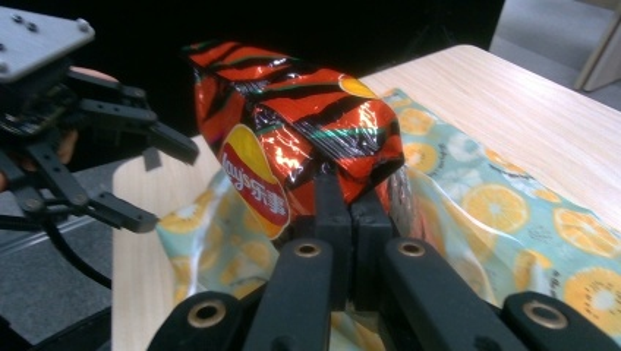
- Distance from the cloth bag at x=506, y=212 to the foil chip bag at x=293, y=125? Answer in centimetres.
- Roughly 24.8 centimetres.
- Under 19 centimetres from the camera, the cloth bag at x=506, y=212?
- No.
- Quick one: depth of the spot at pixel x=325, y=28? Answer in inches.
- Roughly 45.6 inches.
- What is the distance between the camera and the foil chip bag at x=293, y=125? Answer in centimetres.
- Roughly 11.4 centimetres.
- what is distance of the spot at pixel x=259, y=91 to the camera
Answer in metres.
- Roughly 0.138 metres.
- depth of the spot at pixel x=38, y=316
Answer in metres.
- Roughly 0.912 metres.
